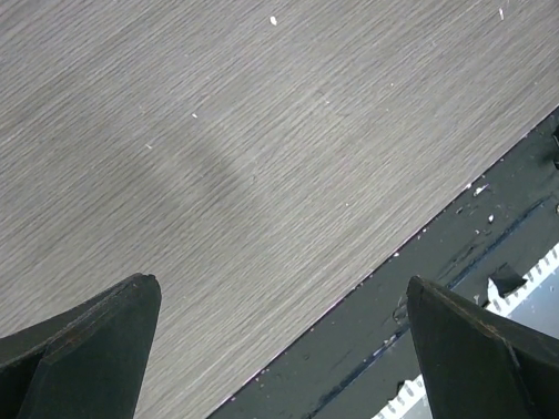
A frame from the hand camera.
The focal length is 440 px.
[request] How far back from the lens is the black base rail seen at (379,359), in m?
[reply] About 0.348 metres.
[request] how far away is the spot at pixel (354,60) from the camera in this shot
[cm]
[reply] About 30.7 centimetres.
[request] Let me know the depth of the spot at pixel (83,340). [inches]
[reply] About 3.7 inches.
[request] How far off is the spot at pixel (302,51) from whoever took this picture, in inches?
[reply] About 11.6 inches.
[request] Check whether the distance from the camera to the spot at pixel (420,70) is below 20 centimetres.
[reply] No.
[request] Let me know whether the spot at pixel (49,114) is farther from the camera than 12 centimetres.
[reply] Yes.
